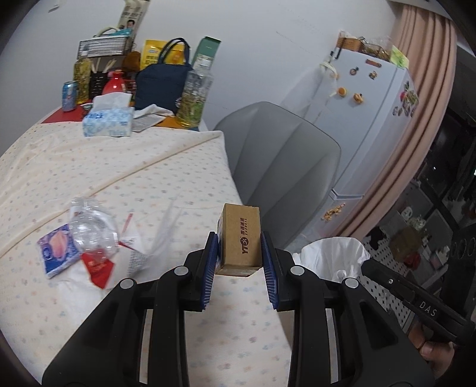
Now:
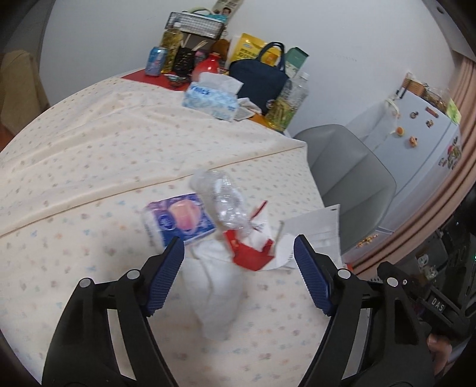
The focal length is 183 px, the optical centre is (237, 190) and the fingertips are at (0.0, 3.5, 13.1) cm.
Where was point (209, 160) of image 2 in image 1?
[90, 186]
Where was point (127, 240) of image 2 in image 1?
[32, 272]
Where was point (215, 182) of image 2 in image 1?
[72, 210]
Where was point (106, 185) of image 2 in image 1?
[19, 231]
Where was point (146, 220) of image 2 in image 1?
[39, 254]
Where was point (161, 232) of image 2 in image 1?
[44, 262]
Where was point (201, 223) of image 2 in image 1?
[68, 249]
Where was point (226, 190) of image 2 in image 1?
[85, 215]
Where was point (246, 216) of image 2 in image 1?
[116, 234]
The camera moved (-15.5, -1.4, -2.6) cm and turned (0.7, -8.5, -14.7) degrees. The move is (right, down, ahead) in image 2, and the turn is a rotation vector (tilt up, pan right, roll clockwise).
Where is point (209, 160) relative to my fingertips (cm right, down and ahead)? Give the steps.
In image 1: (90, 186)
Lens distortion: too large to triangulate
Depth by eye ≈ 29.6 cm
Right of the camera ≈ -4.6 cm
Down from the camera ≈ -5.0 cm
Offset = (right, down, depth) - fingertips = (-4.6, -5.0, 29.6) - (0.0, 3.5, 13.1) = (-4.6, -8.5, 16.5) cm
Would closing now pinch that exact spot? no
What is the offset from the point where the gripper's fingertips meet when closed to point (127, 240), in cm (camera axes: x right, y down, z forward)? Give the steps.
In image 1: (32, 272)
Lens distortion: too large to triangulate
Depth by eye ≈ 16.2 cm
Right of the camera ≈ -11.6 cm
Down from the camera ≈ 5.2 cm
Offset = (right, down, depth) - fingertips = (-11.6, 5.2, 16.2) - (0.0, 3.5, 13.1) = (-11.6, 1.7, 3.1) cm
Would closing now pinch that exact spot? no
